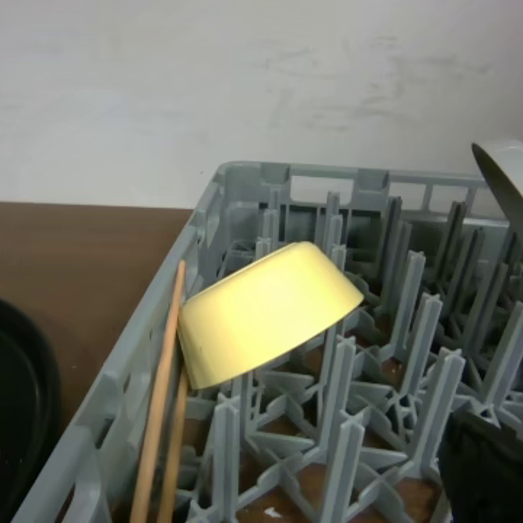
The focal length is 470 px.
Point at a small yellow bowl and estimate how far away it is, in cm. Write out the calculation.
Location: (279, 302)
Endpoints: (184, 352), (339, 270)
Size in the image = sqrt((339 - 184)^2 + (352 - 270)^2) = 175 px
Real size: about 10.1 cm
Depth = focal length * real size / size in the image = 470 * 10.1 / 175 = 27.1 cm
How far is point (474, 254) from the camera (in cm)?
42.2
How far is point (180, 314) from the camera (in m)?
0.28
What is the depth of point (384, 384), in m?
0.34
